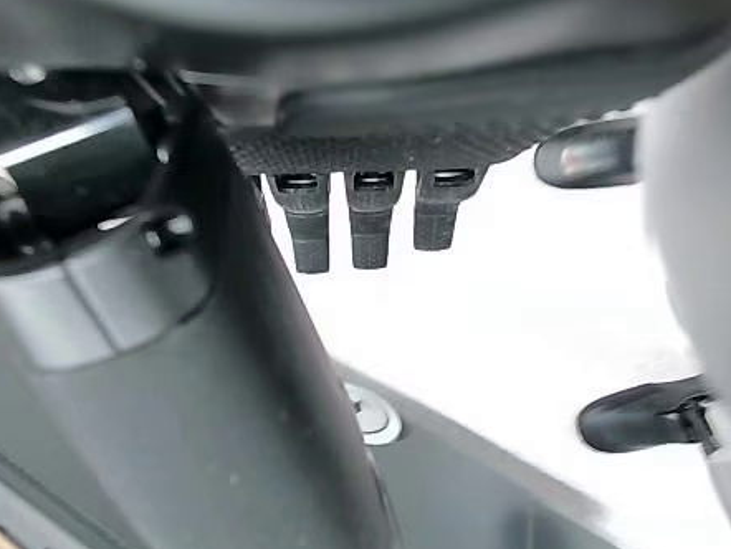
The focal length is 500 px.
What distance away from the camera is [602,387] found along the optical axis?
599 millimetres

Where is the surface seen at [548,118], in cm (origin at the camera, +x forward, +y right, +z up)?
(6.6, 2.2, 1.9)

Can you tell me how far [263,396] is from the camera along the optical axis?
0.066m

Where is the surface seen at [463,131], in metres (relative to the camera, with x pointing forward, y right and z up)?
(0.071, 0.013, 0.019)

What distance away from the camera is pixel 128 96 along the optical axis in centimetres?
5.3

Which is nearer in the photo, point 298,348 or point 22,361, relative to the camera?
point 22,361

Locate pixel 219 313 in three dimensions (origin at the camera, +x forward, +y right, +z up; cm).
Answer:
(5.9, -1.8, -0.5)

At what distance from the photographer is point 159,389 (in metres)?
0.057

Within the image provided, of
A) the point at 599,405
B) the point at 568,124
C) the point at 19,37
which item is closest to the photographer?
the point at 19,37

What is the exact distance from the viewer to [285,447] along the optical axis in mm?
70

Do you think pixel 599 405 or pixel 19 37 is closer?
pixel 19 37

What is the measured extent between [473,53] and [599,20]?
1.1 centimetres

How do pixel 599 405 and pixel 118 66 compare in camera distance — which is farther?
pixel 599 405

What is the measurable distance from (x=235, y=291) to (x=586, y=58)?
4.6 cm

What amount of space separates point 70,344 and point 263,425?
28 millimetres

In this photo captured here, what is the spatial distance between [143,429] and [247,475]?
16 mm

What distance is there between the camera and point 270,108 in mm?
62

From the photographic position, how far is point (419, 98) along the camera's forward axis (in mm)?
60

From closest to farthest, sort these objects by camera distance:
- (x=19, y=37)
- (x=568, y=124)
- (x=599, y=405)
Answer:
(x=19, y=37) < (x=568, y=124) < (x=599, y=405)

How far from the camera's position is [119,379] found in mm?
55

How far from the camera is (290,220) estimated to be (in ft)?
0.520

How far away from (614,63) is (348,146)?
0.035 metres

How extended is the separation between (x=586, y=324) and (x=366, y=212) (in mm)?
517
